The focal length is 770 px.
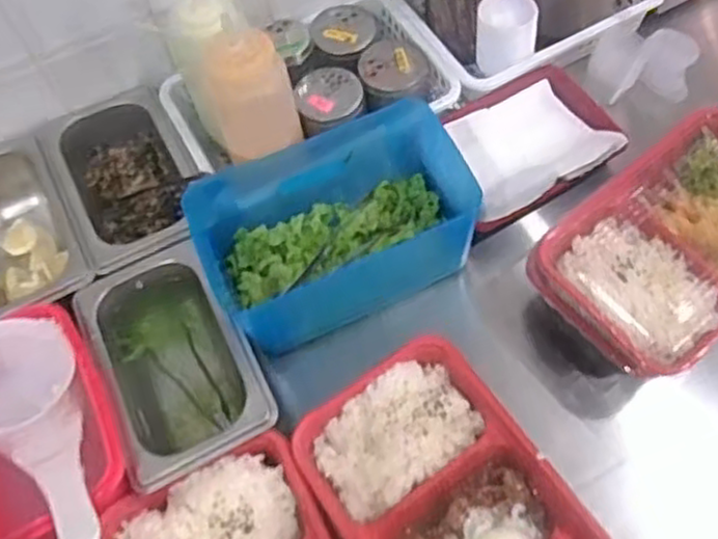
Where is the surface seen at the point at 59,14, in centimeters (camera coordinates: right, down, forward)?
(-24.2, -20.9, 63.8)

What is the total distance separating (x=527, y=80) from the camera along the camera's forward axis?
729mm

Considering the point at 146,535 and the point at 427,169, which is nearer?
the point at 146,535

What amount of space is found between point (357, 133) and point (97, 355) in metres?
0.262

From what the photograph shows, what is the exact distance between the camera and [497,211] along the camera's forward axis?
2.080ft

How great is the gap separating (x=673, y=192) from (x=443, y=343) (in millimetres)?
219

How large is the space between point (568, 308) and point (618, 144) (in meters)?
0.174

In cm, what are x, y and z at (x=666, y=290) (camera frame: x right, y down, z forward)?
(22.8, 1.6, 55.1)

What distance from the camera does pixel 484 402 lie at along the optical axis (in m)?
0.576

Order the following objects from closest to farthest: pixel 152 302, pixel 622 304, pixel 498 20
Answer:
1. pixel 622 304
2. pixel 152 302
3. pixel 498 20

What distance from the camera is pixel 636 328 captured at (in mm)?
538

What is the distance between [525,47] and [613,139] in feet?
0.449

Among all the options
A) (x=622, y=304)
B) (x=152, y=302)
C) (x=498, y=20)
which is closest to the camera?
(x=622, y=304)

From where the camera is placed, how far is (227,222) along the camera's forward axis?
666 millimetres

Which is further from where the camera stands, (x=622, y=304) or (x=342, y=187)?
(x=342, y=187)

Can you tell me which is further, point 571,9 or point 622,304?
point 571,9

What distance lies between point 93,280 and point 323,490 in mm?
251

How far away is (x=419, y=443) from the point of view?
21.99 inches

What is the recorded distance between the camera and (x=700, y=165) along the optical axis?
60.2 centimetres

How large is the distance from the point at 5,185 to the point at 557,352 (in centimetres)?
52.1

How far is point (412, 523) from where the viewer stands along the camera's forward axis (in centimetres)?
55.8

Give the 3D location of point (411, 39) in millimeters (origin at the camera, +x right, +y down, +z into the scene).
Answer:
(52, -225, 732)

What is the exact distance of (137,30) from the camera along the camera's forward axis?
67.3 centimetres
